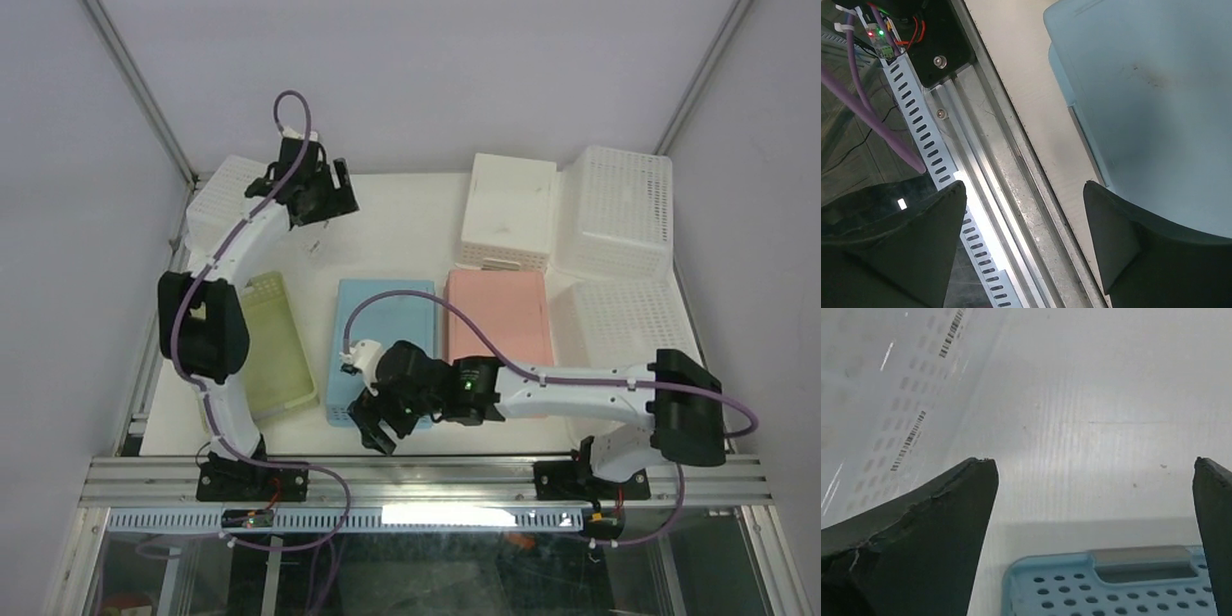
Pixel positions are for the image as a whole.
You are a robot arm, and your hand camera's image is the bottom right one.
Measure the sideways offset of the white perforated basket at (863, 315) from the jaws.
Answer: left 9.2 cm
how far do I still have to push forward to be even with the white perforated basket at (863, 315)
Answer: 5.7 cm
